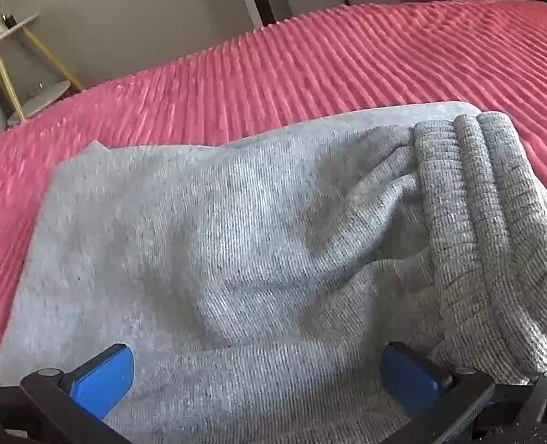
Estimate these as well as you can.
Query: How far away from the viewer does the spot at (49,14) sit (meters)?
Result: 1.779
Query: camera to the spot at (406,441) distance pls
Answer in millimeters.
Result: 63
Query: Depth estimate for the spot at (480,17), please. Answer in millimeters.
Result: 467
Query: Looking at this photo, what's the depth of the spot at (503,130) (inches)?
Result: 6.6
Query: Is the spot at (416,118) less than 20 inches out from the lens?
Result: Yes
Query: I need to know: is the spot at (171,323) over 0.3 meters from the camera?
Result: No
